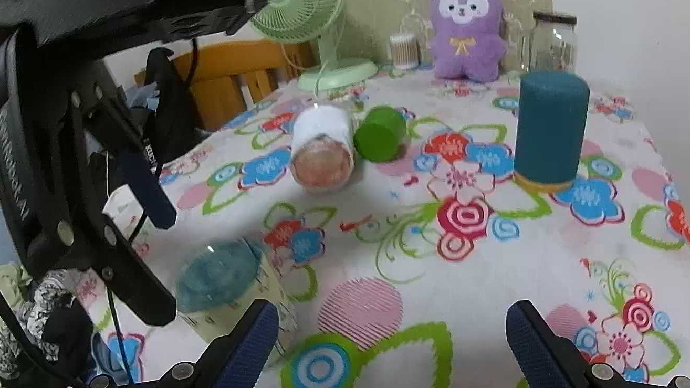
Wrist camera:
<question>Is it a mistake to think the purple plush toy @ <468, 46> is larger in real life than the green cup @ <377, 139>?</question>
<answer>No</answer>
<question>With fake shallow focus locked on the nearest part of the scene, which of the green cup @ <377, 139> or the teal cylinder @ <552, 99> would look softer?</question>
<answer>The green cup</answer>
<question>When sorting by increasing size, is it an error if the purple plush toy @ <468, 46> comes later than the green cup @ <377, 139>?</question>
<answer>No</answer>
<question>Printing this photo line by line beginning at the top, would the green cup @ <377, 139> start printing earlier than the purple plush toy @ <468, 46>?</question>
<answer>No</answer>
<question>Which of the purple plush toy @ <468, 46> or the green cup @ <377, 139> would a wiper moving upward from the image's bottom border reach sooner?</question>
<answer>The green cup</answer>
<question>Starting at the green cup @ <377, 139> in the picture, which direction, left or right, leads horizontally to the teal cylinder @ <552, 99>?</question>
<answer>Right</answer>
